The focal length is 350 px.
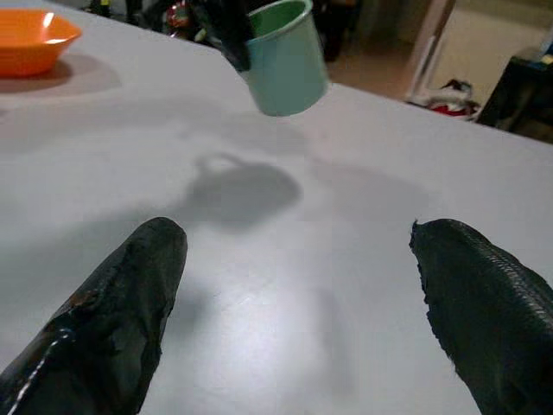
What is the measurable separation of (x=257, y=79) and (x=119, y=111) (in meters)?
0.226

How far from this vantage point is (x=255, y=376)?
208 millimetres

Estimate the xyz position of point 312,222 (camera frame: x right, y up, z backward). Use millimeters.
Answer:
(34, -17, -322)

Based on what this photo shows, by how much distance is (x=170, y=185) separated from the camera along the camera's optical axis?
0.339 metres

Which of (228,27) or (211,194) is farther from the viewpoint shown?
(211,194)

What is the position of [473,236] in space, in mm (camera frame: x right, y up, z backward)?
(46, -7, -80)

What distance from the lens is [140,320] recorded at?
71mm

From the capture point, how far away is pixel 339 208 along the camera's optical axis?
13.59 inches

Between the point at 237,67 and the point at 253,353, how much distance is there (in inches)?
8.56

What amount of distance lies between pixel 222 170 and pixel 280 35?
150 mm

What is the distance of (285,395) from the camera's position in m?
0.202

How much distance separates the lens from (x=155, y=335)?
0.077m

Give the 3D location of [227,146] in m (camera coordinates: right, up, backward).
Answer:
(-0.056, 0.067, -0.408)

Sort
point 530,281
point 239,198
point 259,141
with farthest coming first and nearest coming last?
point 259,141, point 239,198, point 530,281

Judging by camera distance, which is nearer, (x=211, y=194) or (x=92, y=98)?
(x=211, y=194)

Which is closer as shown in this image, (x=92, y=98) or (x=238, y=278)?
(x=238, y=278)

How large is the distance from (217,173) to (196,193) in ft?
0.131

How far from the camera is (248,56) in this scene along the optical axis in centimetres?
28.0

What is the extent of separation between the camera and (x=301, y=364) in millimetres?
218

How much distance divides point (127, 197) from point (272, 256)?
0.470ft

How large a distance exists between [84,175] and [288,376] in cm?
25.8

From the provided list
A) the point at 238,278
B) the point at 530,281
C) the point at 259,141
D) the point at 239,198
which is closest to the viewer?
the point at 530,281

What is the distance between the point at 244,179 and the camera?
1.195 feet
